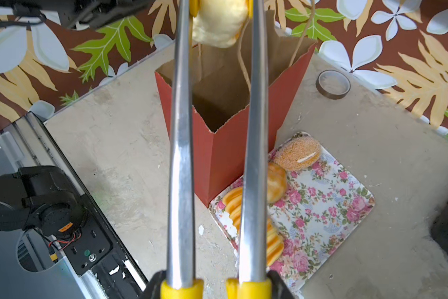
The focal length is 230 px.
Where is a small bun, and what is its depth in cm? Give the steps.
Pixel: (299, 153)
Edge pixels: (279, 165), (319, 142)
Span in the image = sqrt((319 - 279)^2 + (165 - 142)^2) = 46 px
Actual span ≈ 10.0 cm
Distance from the camera = focal length * actual span / span in the image = 230 * 10.0 / 46 = 50.0 cm
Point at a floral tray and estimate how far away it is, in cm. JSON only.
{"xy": [327, 202], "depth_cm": 48.3}
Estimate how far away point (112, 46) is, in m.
0.627
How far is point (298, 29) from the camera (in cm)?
73.1
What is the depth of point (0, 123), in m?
0.542
